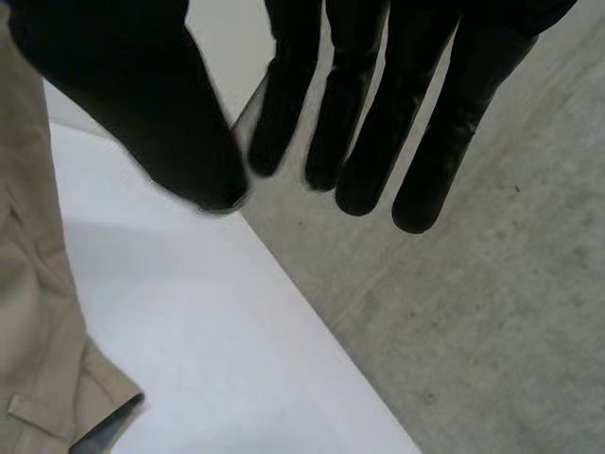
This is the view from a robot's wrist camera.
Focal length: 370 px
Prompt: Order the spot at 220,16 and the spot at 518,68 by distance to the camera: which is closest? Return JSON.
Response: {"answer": "spot at 518,68"}

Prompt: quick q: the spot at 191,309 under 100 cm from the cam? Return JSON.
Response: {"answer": true}

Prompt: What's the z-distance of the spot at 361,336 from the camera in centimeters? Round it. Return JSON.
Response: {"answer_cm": 72}

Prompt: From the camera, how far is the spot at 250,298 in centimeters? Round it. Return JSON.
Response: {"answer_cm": 67}

